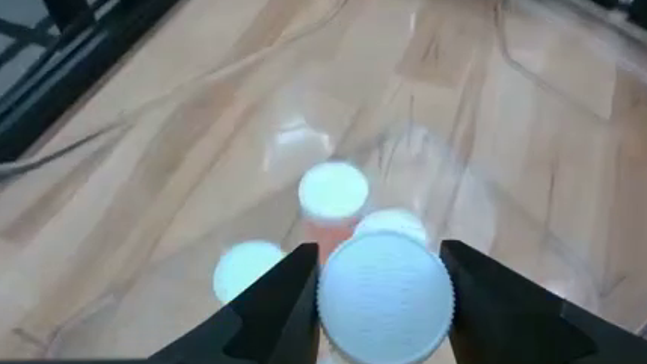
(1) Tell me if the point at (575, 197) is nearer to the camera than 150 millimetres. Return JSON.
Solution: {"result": false}
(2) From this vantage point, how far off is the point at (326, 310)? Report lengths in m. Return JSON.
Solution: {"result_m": 0.094}
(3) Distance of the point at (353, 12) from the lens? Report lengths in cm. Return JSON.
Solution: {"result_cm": 35.5}
